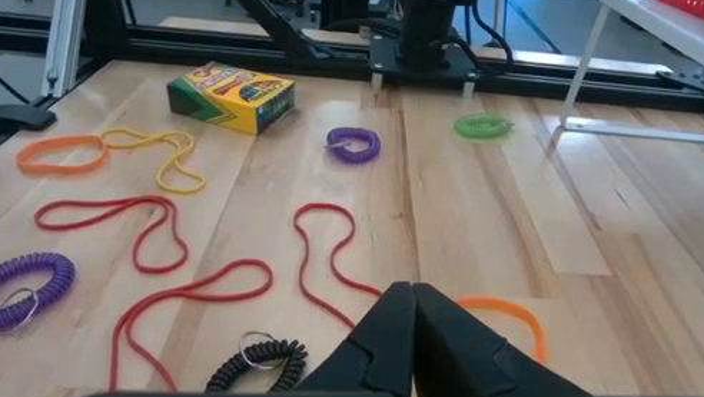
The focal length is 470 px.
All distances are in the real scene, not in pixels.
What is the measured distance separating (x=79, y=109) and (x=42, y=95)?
0.048 m

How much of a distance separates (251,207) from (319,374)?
287 mm

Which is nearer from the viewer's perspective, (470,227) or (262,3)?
(470,227)

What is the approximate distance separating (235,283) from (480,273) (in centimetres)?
15.5

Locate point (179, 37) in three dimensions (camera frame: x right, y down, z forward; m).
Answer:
(-0.209, -0.194, 0.582)

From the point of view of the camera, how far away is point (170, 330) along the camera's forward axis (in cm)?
24.8

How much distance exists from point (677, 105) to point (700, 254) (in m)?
0.309

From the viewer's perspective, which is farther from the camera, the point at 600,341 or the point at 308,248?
the point at 308,248

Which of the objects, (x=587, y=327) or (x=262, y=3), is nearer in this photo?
(x=587, y=327)

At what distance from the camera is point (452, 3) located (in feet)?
1.669

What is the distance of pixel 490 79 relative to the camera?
21.88 inches

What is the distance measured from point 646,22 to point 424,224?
23.5 cm

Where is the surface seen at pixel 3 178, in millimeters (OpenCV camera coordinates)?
(-256, -14, 351)

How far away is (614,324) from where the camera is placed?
270mm

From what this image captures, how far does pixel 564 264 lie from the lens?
0.313 metres

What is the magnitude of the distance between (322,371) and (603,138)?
0.504 metres

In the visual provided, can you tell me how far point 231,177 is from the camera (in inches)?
14.70

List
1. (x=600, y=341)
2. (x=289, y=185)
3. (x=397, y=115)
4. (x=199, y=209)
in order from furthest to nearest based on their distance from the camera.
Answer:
1. (x=397, y=115)
2. (x=289, y=185)
3. (x=199, y=209)
4. (x=600, y=341)

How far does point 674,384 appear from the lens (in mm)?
237

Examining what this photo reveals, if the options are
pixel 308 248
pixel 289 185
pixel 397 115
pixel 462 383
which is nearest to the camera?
pixel 462 383

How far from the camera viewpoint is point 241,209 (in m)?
0.339

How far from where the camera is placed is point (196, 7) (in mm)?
3365

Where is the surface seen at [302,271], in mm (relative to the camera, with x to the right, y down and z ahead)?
(-31, 46, 291)
